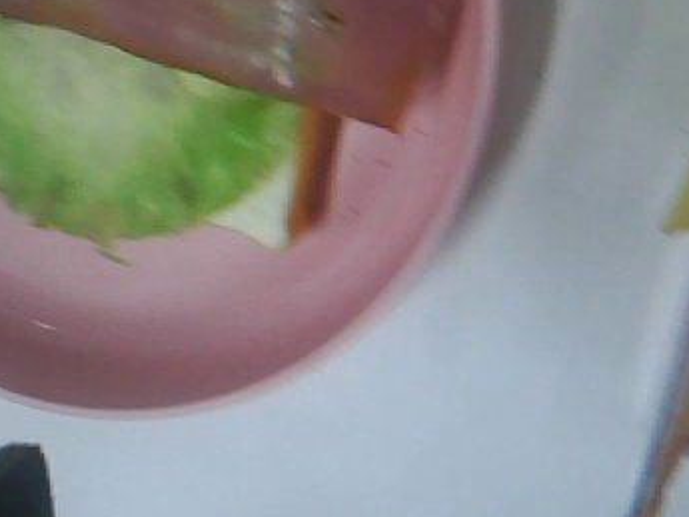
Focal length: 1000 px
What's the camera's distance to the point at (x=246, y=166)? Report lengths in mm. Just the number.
241
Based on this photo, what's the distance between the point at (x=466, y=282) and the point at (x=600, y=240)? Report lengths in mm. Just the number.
38
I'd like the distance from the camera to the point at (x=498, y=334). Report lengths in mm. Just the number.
273
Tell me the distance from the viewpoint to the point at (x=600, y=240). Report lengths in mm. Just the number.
258
